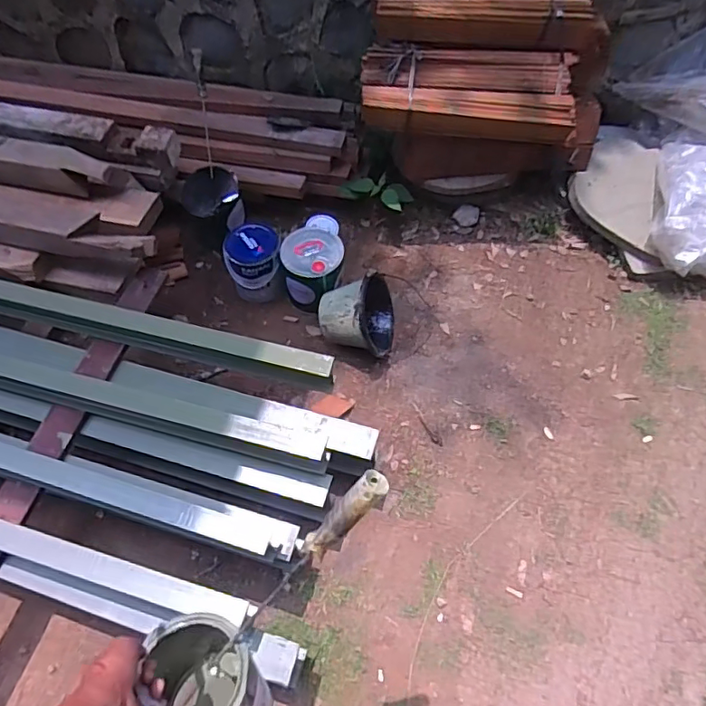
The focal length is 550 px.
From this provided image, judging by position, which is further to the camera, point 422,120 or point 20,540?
point 422,120

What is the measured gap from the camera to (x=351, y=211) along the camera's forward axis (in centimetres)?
194.5

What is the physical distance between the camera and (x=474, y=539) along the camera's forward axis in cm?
139.4

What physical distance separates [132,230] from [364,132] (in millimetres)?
845

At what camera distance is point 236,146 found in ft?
6.006

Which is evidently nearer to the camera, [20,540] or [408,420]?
[20,540]

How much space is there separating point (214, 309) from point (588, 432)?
1189mm

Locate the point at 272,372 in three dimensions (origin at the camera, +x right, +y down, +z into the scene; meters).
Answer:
(-0.238, 0.058, 1.624)

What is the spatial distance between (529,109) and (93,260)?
1.365 m

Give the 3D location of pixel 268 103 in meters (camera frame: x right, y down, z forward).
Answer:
(-0.290, -0.854, 1.872)

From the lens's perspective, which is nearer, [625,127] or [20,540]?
[20,540]

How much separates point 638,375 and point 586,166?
2.410 feet

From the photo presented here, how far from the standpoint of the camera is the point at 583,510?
56.47 inches

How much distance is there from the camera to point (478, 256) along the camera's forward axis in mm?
1859

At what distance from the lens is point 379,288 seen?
1.716 meters

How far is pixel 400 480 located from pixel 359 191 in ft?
3.299

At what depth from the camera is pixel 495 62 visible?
1634 mm

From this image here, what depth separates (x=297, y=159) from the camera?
1859 mm

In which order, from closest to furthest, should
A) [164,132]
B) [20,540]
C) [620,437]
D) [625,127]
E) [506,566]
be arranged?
[20,540] < [506,566] < [620,437] < [164,132] < [625,127]

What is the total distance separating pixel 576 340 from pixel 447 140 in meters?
0.749

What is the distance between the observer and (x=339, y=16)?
1.888 metres

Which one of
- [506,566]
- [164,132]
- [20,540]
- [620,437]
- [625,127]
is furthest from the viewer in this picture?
[625,127]

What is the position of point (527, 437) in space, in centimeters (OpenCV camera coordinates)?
(48.9, 23.8, 153.5)
